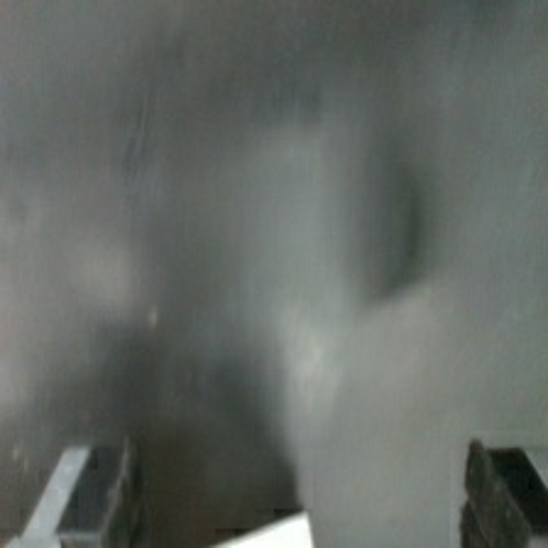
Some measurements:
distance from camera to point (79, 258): 7.8 cm
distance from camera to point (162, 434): 9.4 cm
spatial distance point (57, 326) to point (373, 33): 7.3 cm
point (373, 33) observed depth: 7.7 cm
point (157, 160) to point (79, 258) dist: 2.0 cm
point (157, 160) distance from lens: 7.5 cm
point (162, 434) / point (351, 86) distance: 6.3 cm
